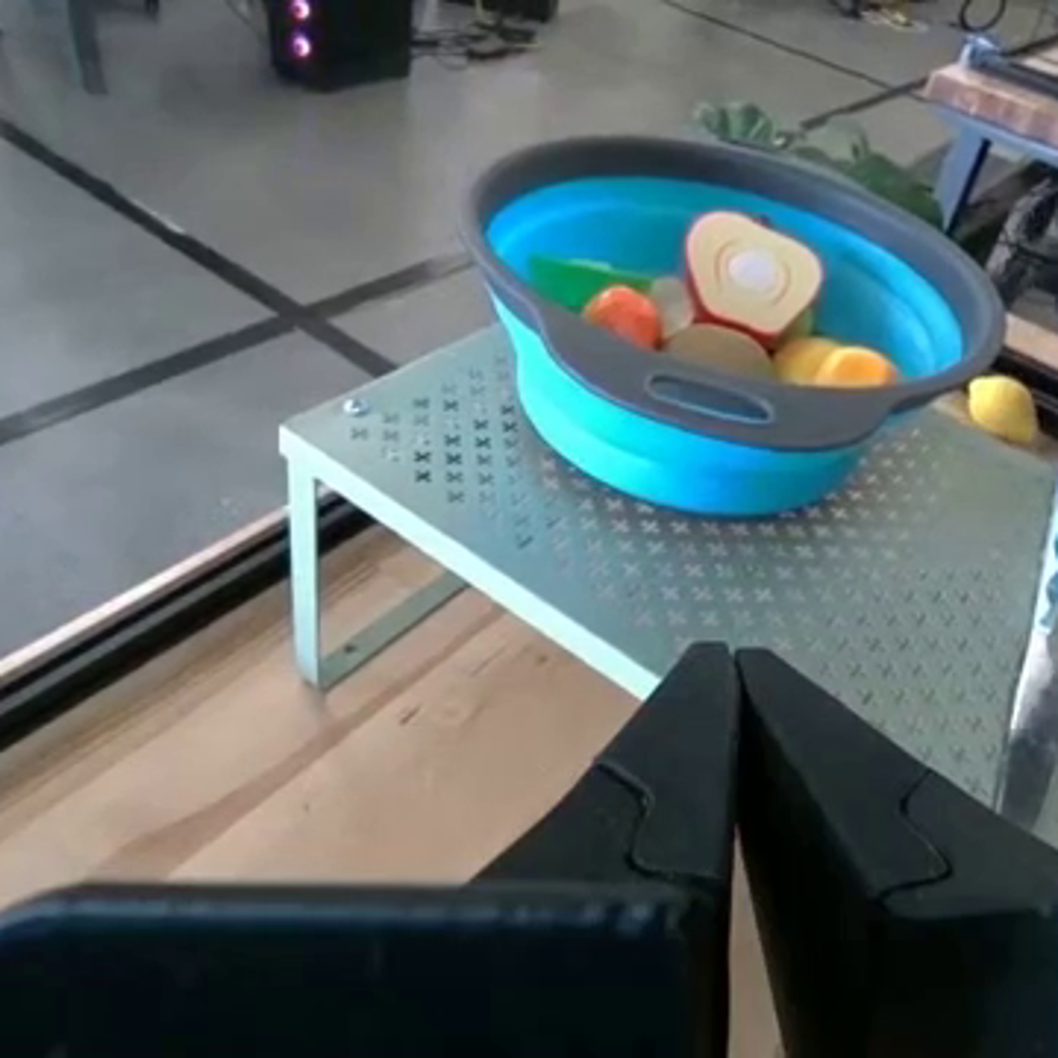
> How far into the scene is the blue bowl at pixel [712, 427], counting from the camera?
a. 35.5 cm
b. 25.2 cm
b. 25.2 cm
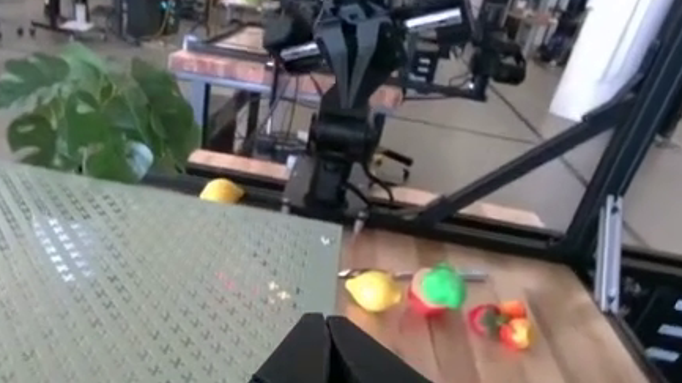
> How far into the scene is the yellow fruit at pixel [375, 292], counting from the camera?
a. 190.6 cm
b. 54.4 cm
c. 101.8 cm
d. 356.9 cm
b. 54.4 cm
